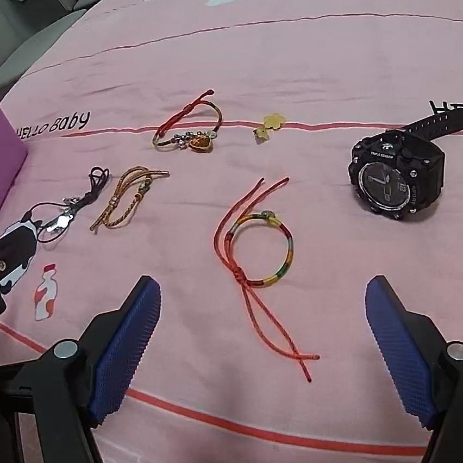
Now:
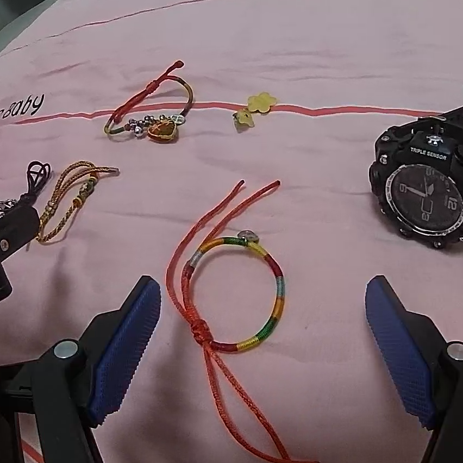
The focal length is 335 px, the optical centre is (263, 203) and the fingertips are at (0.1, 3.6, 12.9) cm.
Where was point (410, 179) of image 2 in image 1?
[373, 172]
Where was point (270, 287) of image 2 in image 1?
[284, 244]
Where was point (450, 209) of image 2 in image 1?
[402, 191]
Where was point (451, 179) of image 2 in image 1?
[398, 171]
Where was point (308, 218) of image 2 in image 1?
[308, 201]
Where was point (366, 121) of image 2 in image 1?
[349, 134]
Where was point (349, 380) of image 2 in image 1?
[337, 301]
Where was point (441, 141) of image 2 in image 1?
[391, 146]
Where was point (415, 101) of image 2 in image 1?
[388, 117]
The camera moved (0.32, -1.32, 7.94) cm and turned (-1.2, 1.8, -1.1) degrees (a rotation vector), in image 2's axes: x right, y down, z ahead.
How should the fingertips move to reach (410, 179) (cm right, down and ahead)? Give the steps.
Match in image 1: (373, 172)
Lens distortion: significant, but it mostly cancels in the depth
With the camera's turn undone = (373, 172) rotated by (1.2, -1.8, 1.1) degrees = (362, 167)
Shift in x = 362 - 410 = -48 px
Pixels from centre = 362 - 263 = 99 px
Depth = (focal length * move right - pixels from centre * move ahead) / shift = (335 * 0.32 - 99 * 7.94) / (-48) = (107.2 - 786.06) / (-48) = -678.86 / (-48) = 14.1 cm
Right of the camera ≈ 6.6 cm
Down from the camera ≈ -1.1 cm
From the fingertips = (right, down, depth) - fingertips = (6.6, -1.1, 14.1) - (0.1, 3.6, 12.9) = (6.5, -4.7, 1.2) cm
Would the fingertips close on that exact spot? no
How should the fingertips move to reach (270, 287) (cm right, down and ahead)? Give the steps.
Match in image 1: (284, 244)
Lens distortion: small
With the camera's turn undone = (284, 244) rotated by (1.2, -1.8, 1.1) degrees = (273, 237)
Shift in y = 237 - 287 = -50 px
Pixels from centre = 237 - 203 = 34 px
Depth = (focal length * move down - pixels from centre * move ahead) / shift = (335 * (-1.32) - 34 * 7.94) / (-50) = (-442.2 - 269.96) / (-50) = -712.16 / (-50) = 14.2 cm
Right of the camera = (x - centre x) * depth / focal length = (270 - 263) * 14.2 / 335 = 0.3 cm
Down from the camera = (y - centre y) * depth / focal length = (287 - 203) * 14.2 / 335 = 3.6 cm
From the fingertips = (right, down, depth) - fingertips = (0.3, 3.6, 14.2) - (0.1, 3.6, 12.9) = (0.2, 0.0, 1.3) cm
Would the fingertips close on that exact spot? maybe
